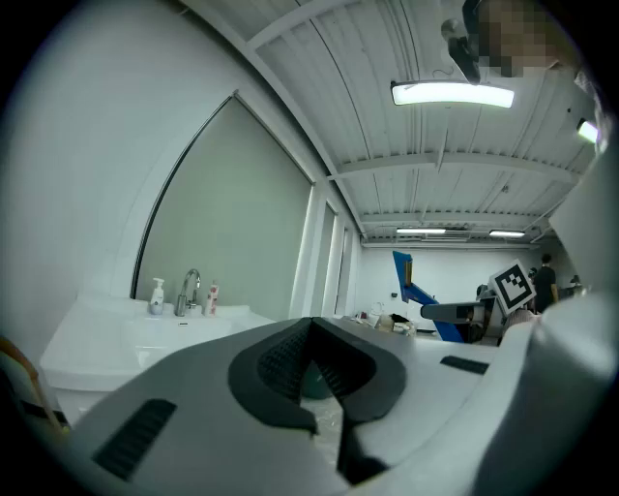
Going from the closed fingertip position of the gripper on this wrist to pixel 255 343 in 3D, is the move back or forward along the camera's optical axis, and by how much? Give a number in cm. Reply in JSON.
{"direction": "back", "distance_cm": 4.0}

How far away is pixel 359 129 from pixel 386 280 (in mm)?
3494

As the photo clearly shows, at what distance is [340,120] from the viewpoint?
52.79 inches

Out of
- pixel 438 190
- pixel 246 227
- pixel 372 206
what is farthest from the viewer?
pixel 372 206

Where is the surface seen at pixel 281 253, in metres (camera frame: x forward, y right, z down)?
(1.530, -0.289, 0.056)

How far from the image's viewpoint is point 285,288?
159.2cm

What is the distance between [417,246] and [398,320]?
2350mm

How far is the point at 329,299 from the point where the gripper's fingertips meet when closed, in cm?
247.5

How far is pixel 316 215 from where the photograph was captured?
1.888 meters

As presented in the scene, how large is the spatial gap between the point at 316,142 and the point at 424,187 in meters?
1.886

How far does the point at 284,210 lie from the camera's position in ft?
5.091

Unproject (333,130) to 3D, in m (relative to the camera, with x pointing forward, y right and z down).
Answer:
(1.482, 0.291, -1.430)

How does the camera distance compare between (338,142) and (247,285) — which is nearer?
(247,285)

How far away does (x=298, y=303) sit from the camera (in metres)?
1.655

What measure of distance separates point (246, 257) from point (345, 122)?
179.7 cm

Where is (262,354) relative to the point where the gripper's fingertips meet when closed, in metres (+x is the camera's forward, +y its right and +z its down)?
(-0.050, -0.031, -0.002)

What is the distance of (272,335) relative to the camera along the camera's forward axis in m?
0.079

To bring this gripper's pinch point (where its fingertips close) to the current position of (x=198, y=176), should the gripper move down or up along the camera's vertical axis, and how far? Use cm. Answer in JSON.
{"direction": "up", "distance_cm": 52.8}

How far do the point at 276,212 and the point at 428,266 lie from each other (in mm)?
4041

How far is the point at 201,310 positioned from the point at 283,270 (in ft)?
3.058

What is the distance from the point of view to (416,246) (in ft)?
11.052

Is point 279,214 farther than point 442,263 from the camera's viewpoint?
No

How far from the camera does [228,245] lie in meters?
1.011

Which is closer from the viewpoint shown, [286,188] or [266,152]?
[266,152]

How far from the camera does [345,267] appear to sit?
3073mm

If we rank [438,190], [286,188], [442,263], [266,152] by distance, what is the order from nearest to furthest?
[266,152] → [286,188] → [438,190] → [442,263]

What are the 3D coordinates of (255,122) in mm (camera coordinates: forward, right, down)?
(1115, -517, -1220)
